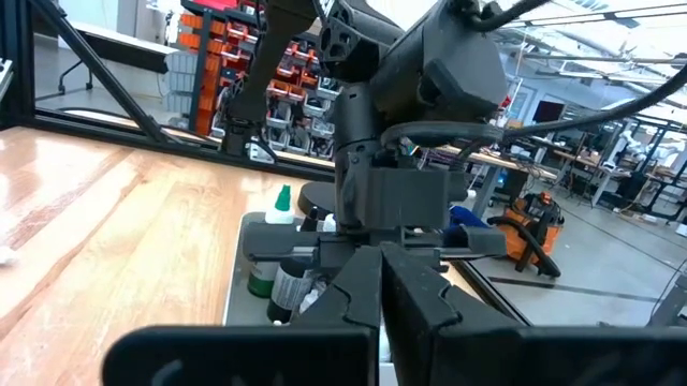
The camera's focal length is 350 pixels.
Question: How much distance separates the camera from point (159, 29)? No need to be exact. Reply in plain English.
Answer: The z-distance from the camera to point (159, 29) is 406 centimeters.

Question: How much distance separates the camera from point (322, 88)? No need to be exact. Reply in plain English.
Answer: The z-distance from the camera to point (322, 88) is 209 centimeters.

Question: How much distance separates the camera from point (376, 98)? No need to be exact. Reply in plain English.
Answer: The z-distance from the camera to point (376, 98) is 23 centimeters.

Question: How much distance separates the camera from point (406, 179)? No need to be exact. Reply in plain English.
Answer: The z-distance from the camera to point (406, 179) is 20 centimeters.

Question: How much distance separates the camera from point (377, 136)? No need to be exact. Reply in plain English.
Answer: The z-distance from the camera to point (377, 136) is 23 centimeters.

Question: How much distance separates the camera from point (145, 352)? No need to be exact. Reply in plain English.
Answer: The z-distance from the camera to point (145, 352) is 4 centimeters.

